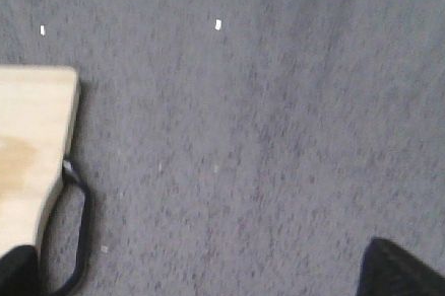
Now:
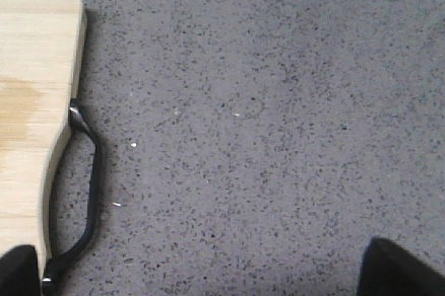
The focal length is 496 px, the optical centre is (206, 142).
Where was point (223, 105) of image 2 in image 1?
[202, 161]
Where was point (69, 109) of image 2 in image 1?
[62, 165]
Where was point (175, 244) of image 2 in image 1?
[158, 284]
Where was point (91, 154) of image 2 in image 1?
[81, 204]
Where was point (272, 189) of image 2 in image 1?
[248, 234]
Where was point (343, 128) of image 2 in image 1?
[311, 180]
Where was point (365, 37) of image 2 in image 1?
[327, 103]
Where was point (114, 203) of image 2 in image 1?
[101, 248]
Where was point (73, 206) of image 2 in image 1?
[63, 251]
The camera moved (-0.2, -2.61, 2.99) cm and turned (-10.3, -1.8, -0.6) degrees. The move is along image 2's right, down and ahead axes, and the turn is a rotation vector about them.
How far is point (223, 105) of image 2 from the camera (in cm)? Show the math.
Match in image 1: (202, 161)
Lens distortion: small
Without the rotation = (202, 161) rotated by (10.3, 1.8, 0.6) degrees = (218, 71)
Shift in y = 71 − 105 = -34 px
Pixels from centre = 71 − 142 = -71 px
Depth = (focal length × move down − pixels from centre × move ahead) ÷ shift = (496 × (-2.61) − (-71) × 2.99) ÷ (-34) = (-1294.56 − (-212.29)) ÷ (-34) = -1082.27 ÷ (-34) = 31.8 cm
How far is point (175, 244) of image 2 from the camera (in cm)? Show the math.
Match in image 1: (158, 284)
Lens distortion: small
Without the rotation = (158, 284) rotated by (10.3, 1.8, 0.6) degrees = (174, 191)
Shift in y = 191 − 244 = -53 px
Pixels from centre = 191 − 142 = 49 px
Depth = (focal length × move down − pixels from centre × move ahead) ÷ shift = (496 × (-2.61) − 49 × 2.99) ÷ (-53) = (-1294.56 − 146.51) ÷ (-53) = -1441.07 ÷ (-53) = 27.2 cm
